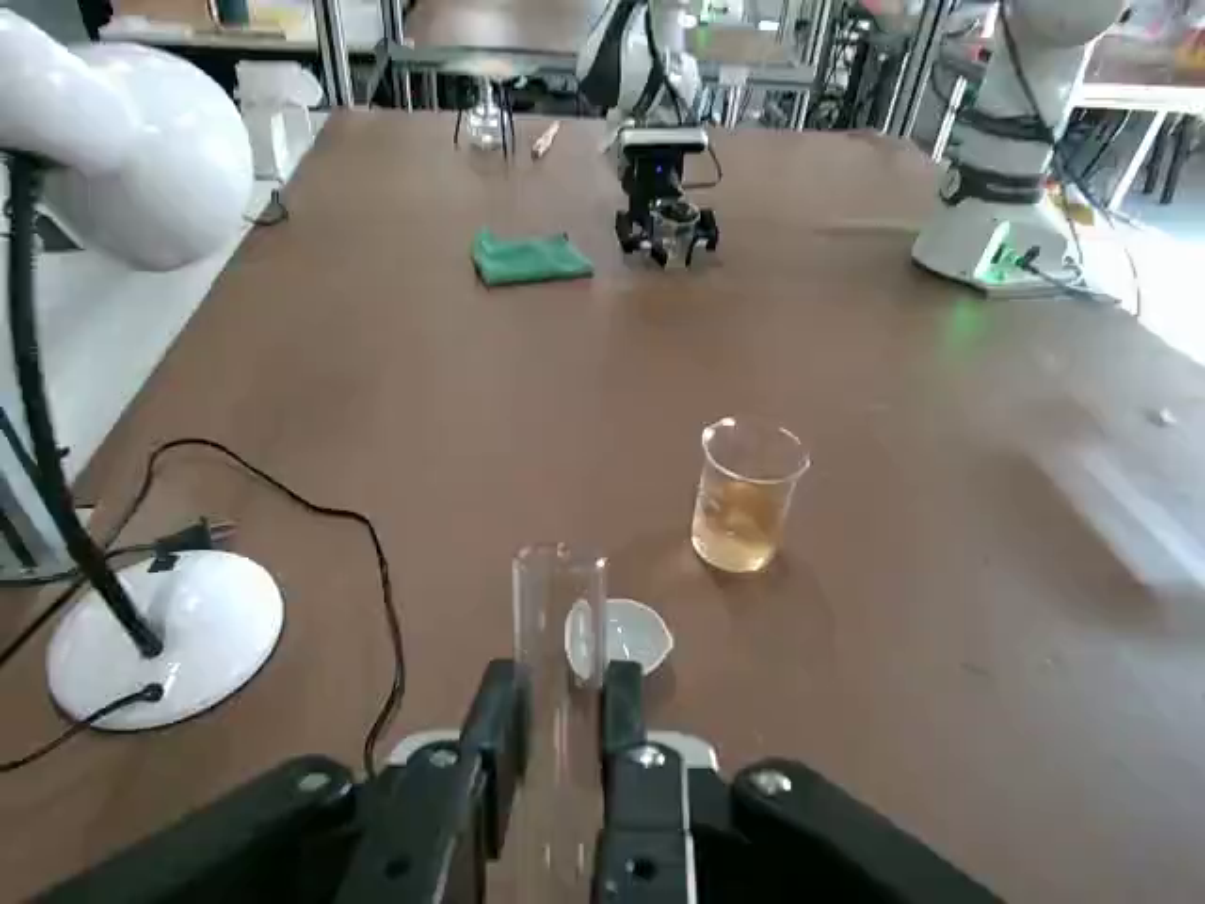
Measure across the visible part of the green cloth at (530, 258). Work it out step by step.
True size ≈ 14.4 cm
Endpoints: (473, 258), (584, 258)
Size in pixels = 584 - 473 = 111 px
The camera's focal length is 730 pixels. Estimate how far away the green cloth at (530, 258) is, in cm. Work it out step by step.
Distance = focal length * true size / size in pixels = 730 * 14.4 / 111 = 94.7 cm
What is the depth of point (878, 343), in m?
0.856
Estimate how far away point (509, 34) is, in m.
2.156
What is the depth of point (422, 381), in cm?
73.8
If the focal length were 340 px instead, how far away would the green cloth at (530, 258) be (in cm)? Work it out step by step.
Distance = focal length * true size / size in pixels = 340 * 14.4 / 111 = 44.1 cm
